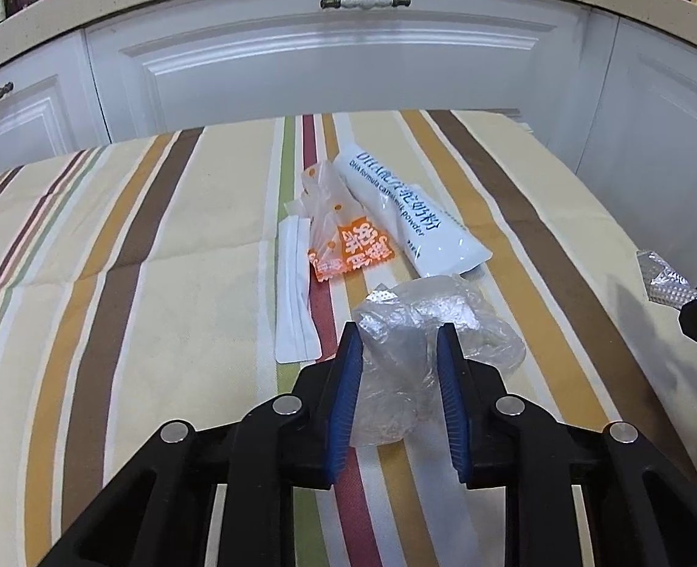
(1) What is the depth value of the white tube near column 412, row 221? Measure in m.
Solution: 0.217 meters
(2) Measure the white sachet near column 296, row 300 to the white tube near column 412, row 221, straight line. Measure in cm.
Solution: 8.2 centimeters
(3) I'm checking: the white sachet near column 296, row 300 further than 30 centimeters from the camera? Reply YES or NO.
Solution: NO
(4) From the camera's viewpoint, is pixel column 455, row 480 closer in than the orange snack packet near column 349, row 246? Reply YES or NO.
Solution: YES
